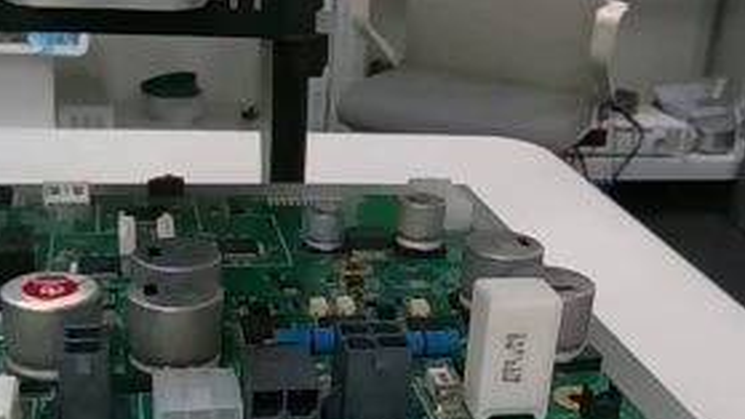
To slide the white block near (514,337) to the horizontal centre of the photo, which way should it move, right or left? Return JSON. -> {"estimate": "left"}
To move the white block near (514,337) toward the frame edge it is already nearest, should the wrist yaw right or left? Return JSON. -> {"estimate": "left"}
